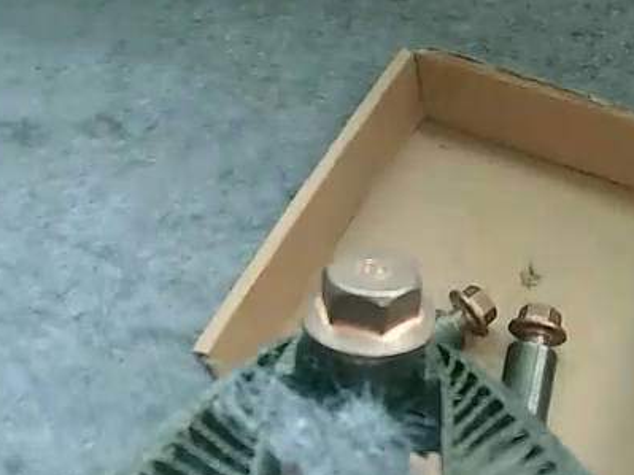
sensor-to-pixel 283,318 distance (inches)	10.9
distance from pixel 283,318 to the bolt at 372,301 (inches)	6.9
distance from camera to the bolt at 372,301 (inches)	4.1
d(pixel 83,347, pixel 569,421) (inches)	7.2
